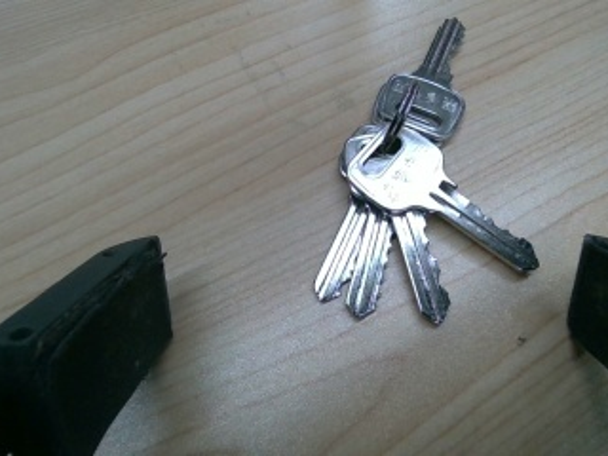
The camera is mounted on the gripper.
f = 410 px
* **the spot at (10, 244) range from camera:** 11.0 centimetres
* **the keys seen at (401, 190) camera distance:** 10.4 centimetres
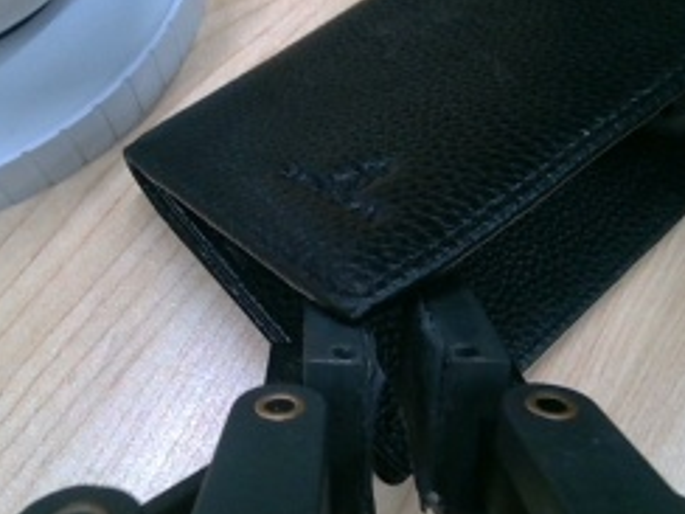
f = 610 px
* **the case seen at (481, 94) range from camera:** 10.5 centimetres
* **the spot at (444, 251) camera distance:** 8.6 centimetres
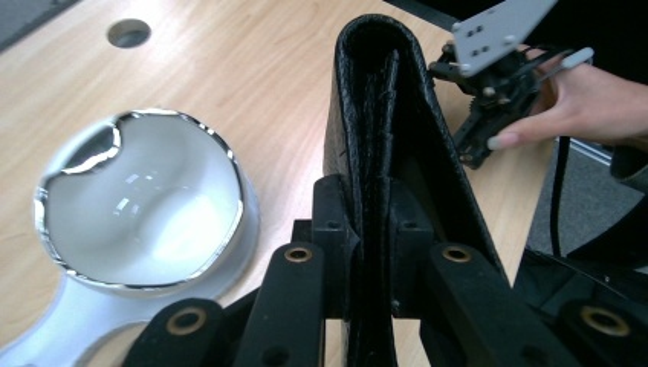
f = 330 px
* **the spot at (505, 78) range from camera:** 27.1 centimetres
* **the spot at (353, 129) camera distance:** 9.1 centimetres
